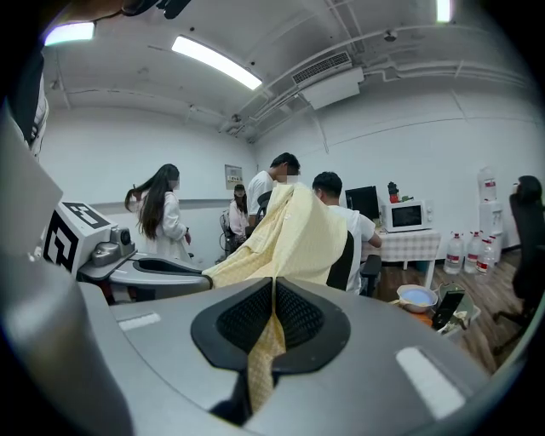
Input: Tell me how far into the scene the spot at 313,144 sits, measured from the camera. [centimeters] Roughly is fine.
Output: 225
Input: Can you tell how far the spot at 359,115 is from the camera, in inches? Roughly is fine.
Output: 64
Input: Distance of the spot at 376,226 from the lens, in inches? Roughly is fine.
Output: 48
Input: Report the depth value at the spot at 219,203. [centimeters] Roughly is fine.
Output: 253
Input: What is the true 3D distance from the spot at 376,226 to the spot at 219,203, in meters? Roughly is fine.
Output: 2.66
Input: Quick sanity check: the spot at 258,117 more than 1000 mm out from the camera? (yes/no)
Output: yes
